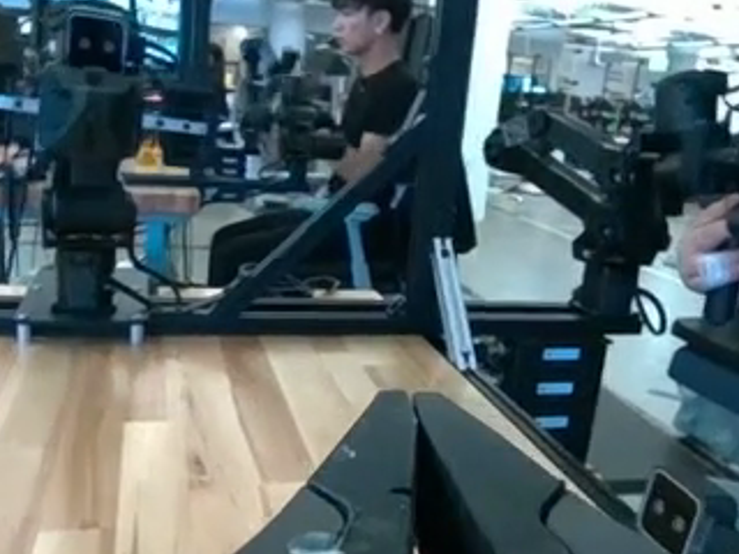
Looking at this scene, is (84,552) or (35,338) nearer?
(84,552)

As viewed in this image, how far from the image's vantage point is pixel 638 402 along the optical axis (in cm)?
284.8

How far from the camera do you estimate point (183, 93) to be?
599mm

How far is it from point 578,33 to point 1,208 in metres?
3.711

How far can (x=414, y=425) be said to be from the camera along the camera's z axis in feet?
0.304

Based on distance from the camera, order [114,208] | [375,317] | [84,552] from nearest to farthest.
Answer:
[84,552] → [114,208] → [375,317]

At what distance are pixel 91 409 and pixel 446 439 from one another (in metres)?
0.566

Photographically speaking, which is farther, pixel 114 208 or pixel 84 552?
pixel 114 208

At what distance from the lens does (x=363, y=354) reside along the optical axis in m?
0.788

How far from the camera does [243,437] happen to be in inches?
22.55

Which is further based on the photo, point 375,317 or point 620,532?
point 375,317

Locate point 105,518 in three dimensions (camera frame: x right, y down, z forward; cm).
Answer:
(-16.2, 14.8, 44.6)

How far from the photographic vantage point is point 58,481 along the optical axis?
1.586 ft

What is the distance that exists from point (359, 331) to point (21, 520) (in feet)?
1.546

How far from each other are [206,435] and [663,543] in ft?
1.082

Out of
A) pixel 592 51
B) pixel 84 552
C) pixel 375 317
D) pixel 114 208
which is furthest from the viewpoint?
pixel 592 51

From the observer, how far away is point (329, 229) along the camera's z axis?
0.823m

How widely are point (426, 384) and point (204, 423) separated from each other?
0.744 ft

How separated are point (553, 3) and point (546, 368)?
13.385ft

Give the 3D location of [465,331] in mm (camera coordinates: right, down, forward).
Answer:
(100, 58, 793)

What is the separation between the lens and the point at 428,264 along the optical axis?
0.855m

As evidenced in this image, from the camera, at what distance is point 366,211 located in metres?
0.871

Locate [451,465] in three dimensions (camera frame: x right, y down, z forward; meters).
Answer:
(0.009, 0.021, 0.082)
